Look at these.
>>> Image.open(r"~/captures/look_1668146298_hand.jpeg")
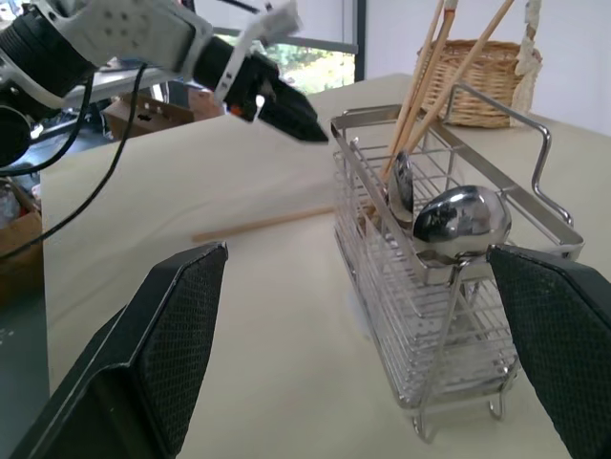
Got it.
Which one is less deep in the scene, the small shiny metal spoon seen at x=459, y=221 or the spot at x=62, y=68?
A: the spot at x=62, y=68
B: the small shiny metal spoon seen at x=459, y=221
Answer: B
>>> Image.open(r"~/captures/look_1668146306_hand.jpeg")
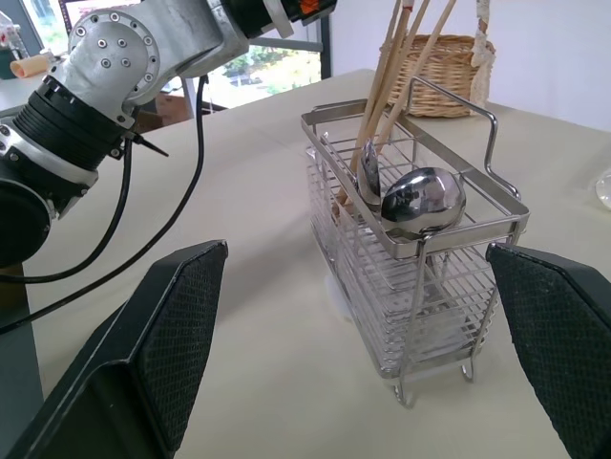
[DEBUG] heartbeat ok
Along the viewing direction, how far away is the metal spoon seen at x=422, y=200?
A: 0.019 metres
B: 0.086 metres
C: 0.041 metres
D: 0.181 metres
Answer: D
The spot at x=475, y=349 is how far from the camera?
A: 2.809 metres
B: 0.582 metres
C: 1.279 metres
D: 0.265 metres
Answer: D
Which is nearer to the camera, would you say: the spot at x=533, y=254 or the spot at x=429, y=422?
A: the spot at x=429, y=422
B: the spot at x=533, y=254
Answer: B
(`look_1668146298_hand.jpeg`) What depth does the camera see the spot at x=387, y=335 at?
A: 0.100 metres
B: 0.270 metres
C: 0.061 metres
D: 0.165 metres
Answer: B
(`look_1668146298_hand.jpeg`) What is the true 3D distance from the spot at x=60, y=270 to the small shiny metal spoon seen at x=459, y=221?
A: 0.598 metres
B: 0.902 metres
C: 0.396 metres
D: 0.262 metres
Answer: C
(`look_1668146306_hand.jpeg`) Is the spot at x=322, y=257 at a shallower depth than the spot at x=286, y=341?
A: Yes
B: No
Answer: B
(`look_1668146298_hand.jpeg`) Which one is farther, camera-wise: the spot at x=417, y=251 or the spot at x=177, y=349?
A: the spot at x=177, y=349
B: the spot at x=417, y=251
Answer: B
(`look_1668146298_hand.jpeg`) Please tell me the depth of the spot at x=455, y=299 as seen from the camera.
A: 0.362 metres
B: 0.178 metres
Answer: B
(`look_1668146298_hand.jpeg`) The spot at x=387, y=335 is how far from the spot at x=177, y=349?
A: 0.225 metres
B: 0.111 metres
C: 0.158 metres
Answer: A
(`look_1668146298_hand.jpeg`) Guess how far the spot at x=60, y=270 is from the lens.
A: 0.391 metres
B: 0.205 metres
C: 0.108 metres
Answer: A
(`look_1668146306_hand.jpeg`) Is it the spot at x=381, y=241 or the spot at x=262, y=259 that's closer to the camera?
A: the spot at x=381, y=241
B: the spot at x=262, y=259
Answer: A
